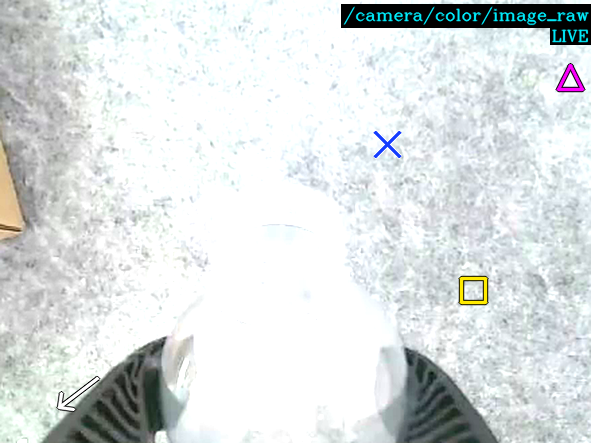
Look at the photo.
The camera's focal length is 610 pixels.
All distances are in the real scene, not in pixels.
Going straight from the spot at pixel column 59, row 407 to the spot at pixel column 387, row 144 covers 15 centimeters.
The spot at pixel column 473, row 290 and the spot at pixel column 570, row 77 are 8 centimeters apart.
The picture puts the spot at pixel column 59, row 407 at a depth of 21 centimeters.
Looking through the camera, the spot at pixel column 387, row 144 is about 22 centimeters away.
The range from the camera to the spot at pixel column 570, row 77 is 22 centimeters.
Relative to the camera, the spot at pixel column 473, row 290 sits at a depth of 21 centimeters.
